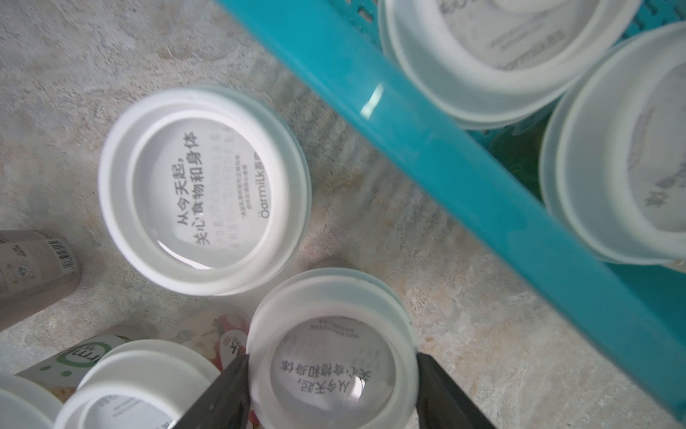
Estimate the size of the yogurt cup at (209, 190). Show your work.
True size ~ 7.1 cm
Opposite edges: (99, 190), (311, 190)
Apparent size = 311 - 99 = 212 px
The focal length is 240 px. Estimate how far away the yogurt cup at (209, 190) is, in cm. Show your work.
Distance = focal length * true size / apparent size = 240 * 7.1 / 212 = 8.0 cm
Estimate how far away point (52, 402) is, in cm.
11.0
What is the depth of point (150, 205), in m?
0.088
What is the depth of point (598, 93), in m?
0.076
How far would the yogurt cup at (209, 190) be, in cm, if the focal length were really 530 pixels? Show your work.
Distance = focal length * true size / apparent size = 530 * 7.1 / 212 = 17.8 cm
